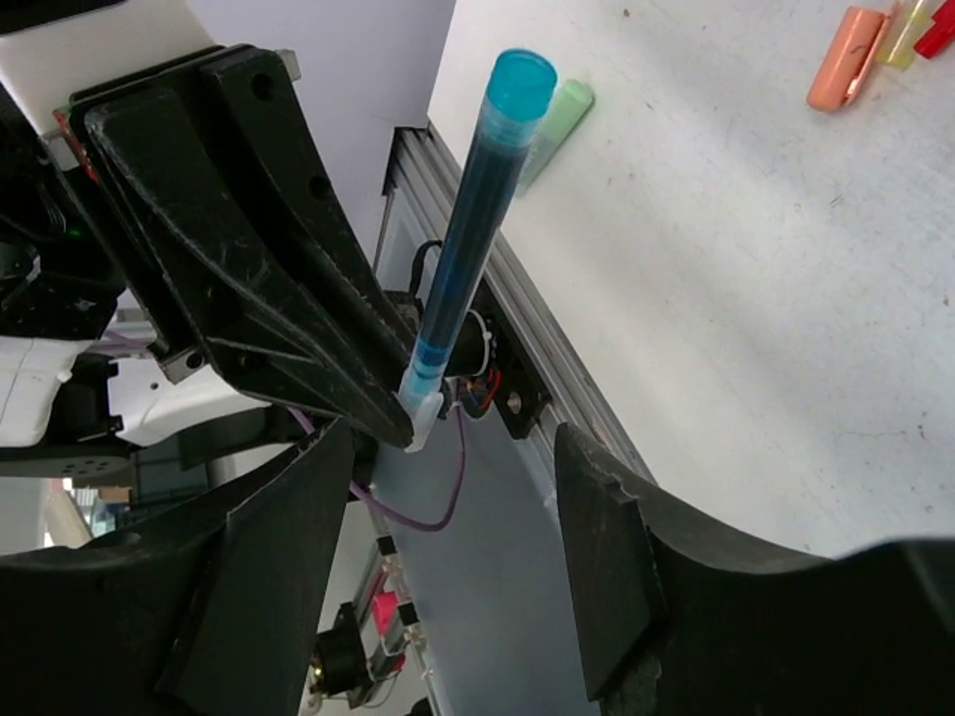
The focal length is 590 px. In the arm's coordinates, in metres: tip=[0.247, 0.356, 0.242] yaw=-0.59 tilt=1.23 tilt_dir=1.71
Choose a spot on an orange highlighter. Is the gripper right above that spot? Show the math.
Orange highlighter: at (863, 29)
Where the gripper would land: (912, 383)
Gap right in the picture ≈ -0.017 m
Gap up in the picture ≈ 0.148 m
Picture right, in the arm's axes = (cos(yaw), sin(yaw)) = (cos(-0.59), sin(-0.59)) = (0.831, -0.556)
Picture up, in the arm's axes = (-sin(yaw), cos(yaw)) = (0.556, 0.831)
Move = gap right × picture right + gap up × picture up = -0.017 × (0.831, -0.556) + 0.148 × (0.556, 0.831) = (0.068, 0.132) m
New position = tip + move = (0.247, 0.356) + (0.068, 0.132) = (0.315, 0.488) m
Distance to move = √(0.068² + 0.132²) = 0.148 m
Lined up (within 0.02 m)? 0.148 ≥ 0.02, so no
